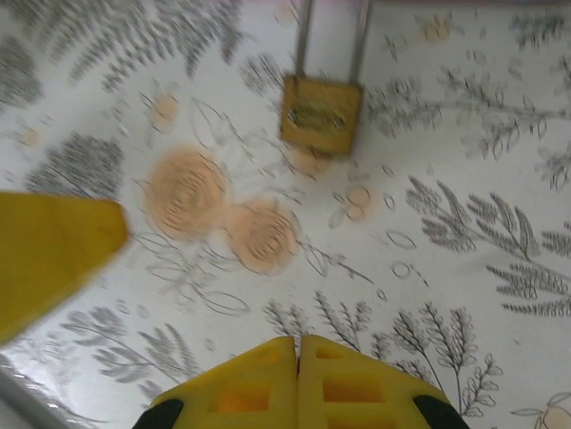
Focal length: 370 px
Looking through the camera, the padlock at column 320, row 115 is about 13.5 centimeters away.
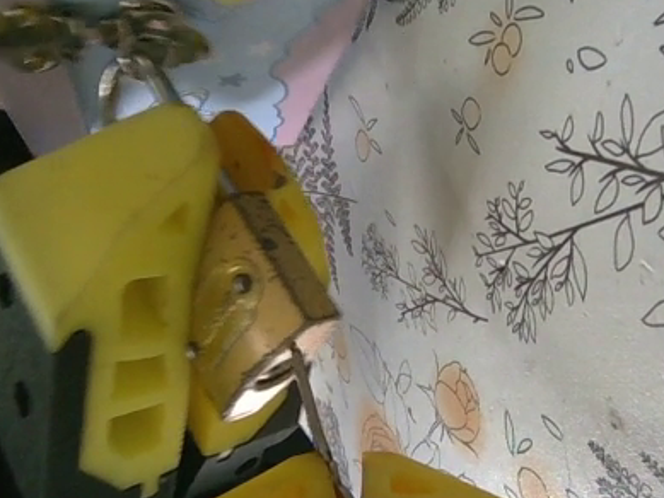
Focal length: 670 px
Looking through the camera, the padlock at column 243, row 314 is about 10.3 centimeters away.
